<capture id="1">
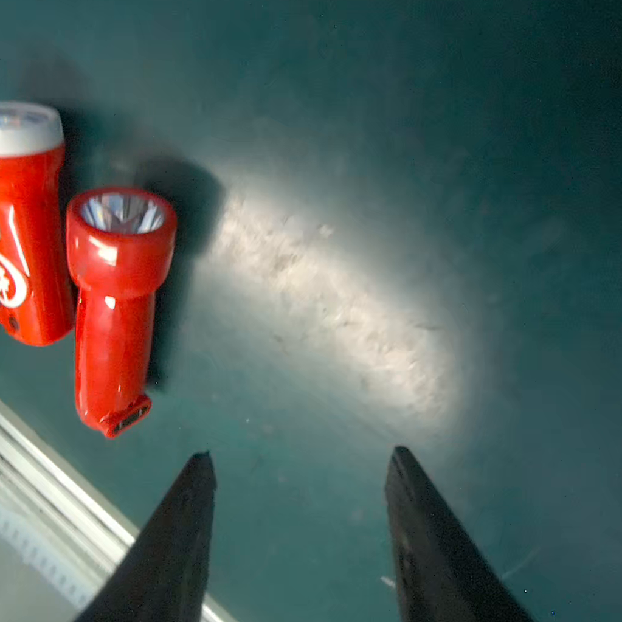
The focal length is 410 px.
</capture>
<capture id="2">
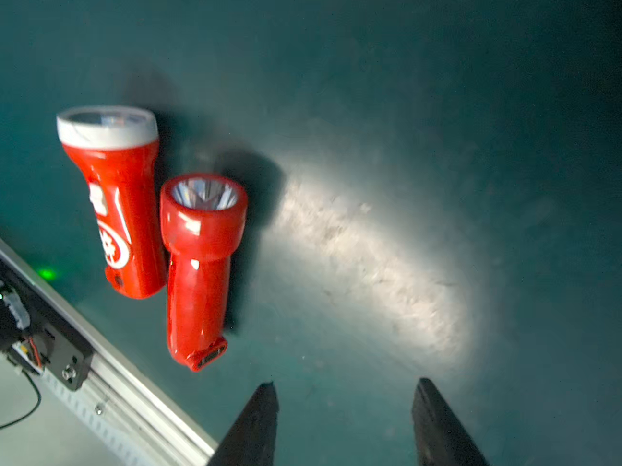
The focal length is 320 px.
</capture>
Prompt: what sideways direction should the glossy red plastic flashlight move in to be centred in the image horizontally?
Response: right

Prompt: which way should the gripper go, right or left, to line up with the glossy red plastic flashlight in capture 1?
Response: left

